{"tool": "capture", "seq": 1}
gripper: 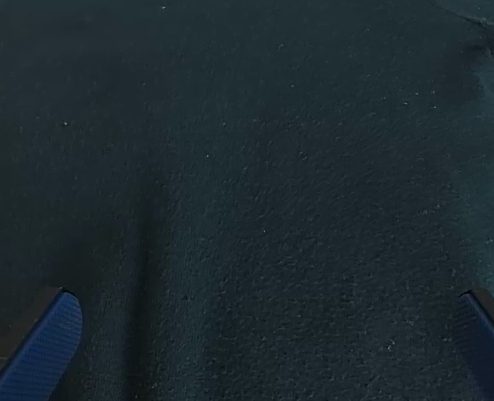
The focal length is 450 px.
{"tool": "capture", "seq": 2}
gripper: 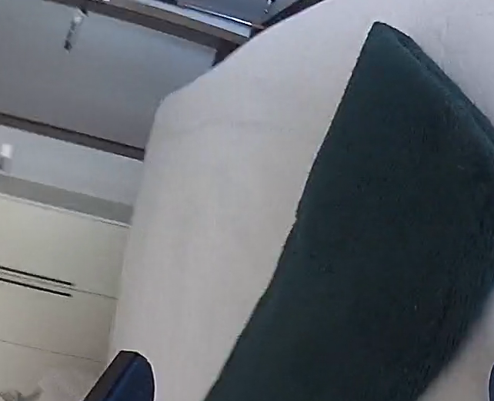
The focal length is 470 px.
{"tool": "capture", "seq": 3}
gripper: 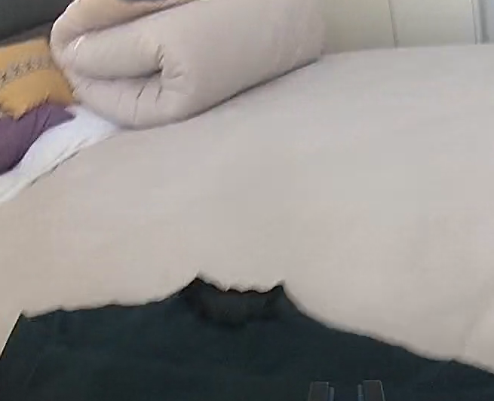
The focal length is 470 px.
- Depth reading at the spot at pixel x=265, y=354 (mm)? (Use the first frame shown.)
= 186
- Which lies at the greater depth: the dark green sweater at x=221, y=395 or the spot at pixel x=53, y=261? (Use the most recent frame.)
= spot at pixel x=53, y=261
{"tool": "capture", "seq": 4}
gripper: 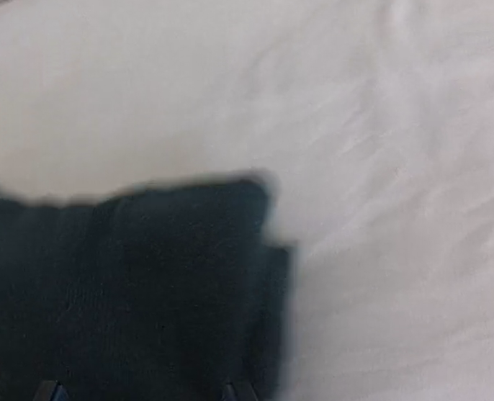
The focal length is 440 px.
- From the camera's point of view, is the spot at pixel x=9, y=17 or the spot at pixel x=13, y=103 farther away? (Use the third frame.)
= spot at pixel x=9, y=17
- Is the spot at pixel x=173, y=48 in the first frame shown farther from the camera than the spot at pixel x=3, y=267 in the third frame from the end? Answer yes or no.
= no
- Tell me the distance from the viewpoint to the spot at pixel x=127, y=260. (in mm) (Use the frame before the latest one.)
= 524
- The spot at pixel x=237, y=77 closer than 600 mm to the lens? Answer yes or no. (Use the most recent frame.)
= yes
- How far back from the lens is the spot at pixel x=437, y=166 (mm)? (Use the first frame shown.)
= 238
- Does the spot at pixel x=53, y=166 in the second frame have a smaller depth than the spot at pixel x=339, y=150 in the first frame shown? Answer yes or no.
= no
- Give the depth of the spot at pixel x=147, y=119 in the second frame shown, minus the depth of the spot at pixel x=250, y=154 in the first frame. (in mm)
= 3134
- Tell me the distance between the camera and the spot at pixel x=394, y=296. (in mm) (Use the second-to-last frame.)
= 345
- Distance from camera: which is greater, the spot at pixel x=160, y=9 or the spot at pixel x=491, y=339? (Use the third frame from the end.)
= spot at pixel x=160, y=9
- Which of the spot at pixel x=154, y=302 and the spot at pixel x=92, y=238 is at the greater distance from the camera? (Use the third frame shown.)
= spot at pixel x=92, y=238
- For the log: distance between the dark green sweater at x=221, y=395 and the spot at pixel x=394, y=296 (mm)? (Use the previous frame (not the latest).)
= 155
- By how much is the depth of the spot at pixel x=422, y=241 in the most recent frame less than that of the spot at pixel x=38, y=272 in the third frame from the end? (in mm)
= 2045
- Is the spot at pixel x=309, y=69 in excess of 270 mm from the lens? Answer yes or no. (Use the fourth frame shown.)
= yes
